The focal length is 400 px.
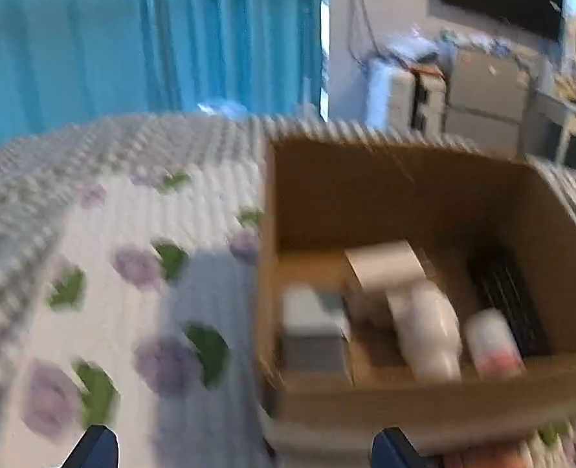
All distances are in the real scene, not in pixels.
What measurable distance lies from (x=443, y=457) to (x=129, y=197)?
343 millimetres

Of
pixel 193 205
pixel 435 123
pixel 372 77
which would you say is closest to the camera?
pixel 193 205

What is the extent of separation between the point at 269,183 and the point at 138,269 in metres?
0.128

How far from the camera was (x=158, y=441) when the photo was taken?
182mm

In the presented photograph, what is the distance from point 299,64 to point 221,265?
1.979m

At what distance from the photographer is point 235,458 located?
19.3 centimetres

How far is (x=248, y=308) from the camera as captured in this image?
0.280m

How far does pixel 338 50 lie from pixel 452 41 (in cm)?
58.7

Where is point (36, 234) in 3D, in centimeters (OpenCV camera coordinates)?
(-18.6, -0.8, 25.8)

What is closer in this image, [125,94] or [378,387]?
[378,387]

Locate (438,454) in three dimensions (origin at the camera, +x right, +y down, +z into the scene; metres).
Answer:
(0.096, 0.126, 0.202)

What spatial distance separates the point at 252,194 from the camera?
389 millimetres

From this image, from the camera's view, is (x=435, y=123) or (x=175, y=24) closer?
(x=435, y=123)

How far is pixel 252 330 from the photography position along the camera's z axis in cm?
26.5

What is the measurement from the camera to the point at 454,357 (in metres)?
0.231

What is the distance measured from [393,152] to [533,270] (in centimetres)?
14.5

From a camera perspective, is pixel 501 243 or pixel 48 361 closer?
pixel 48 361

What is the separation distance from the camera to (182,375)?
22.2 cm

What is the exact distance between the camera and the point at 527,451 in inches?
8.29

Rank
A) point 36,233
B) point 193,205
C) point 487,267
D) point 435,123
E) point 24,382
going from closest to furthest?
point 24,382
point 36,233
point 487,267
point 193,205
point 435,123

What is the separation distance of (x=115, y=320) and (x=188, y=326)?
0.049m

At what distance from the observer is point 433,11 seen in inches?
67.89

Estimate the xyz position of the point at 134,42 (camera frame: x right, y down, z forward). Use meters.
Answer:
(-0.713, -1.000, 1.733)
